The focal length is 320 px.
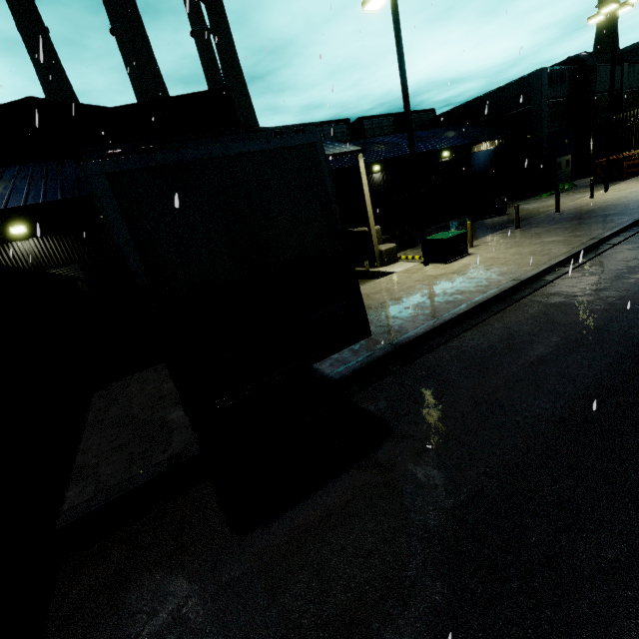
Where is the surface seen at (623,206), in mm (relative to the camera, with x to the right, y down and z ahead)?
(14987, -5586, 15750)

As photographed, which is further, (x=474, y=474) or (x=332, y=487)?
(x=332, y=487)

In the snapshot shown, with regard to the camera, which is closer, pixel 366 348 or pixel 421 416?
pixel 421 416

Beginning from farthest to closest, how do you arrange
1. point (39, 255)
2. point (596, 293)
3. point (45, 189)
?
point (39, 255)
point (45, 189)
point (596, 293)

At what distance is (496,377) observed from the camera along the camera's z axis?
19.5ft

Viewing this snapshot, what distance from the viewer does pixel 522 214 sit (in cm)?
2133

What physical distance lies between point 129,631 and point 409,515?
3.28 meters

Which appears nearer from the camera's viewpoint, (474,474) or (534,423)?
(474,474)

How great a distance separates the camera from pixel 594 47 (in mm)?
59375

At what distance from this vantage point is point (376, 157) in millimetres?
23328

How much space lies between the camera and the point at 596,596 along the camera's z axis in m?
2.78

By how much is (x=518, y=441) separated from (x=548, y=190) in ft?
109

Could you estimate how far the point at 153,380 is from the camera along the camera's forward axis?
29.3ft

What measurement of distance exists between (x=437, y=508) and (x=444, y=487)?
32 cm

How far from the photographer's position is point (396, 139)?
28.5m

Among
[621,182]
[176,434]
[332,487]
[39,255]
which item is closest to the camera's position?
[332,487]

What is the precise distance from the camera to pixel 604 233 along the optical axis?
12062 mm

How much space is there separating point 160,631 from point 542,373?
655 cm

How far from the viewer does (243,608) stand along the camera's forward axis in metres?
3.34

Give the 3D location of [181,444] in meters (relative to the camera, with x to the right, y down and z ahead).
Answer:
(-2.52, 2.28, 5.82)

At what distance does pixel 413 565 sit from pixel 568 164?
42.5m

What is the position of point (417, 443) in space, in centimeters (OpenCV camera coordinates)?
(150, 190, 488)

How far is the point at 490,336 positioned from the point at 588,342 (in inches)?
68.2
